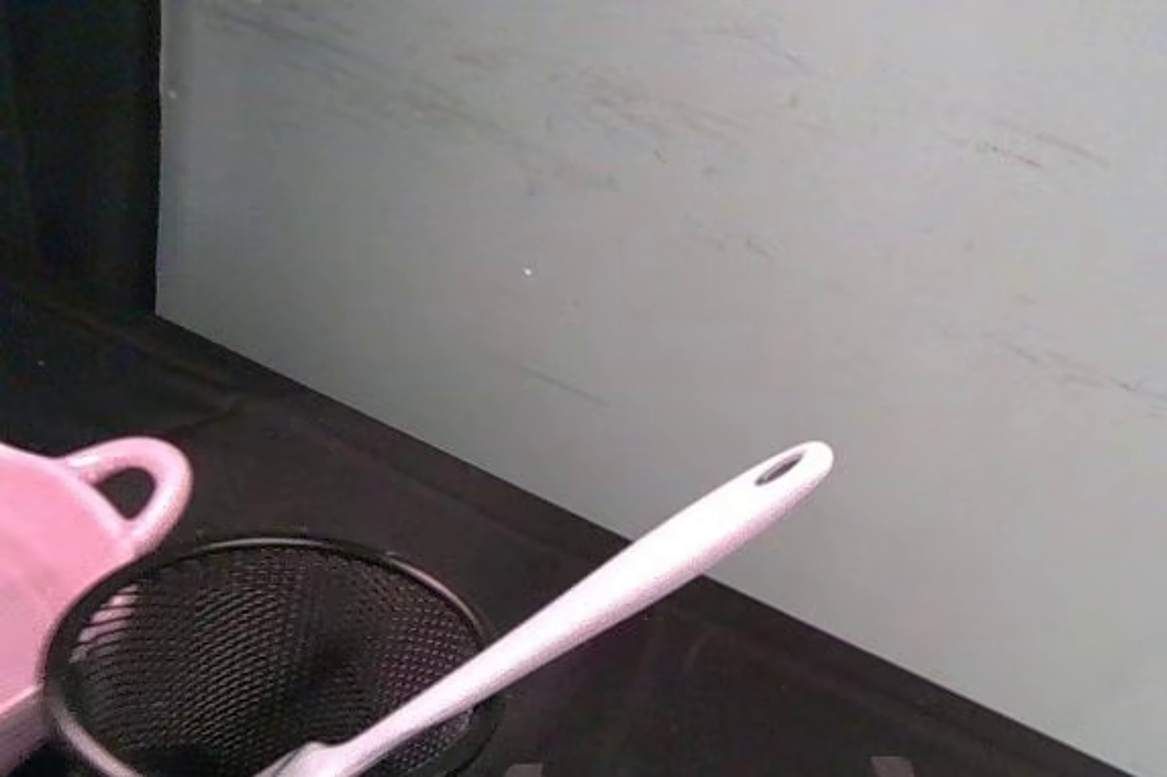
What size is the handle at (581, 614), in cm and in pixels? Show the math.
Physical span ≈ 12.4 cm
Endpoints: (350, 769), (830, 449)
Apparent span = √((830 - 350)² + (769 - 449)²) = 577 px
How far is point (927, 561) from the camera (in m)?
0.73
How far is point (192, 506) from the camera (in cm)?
41.3
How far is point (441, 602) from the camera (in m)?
0.21
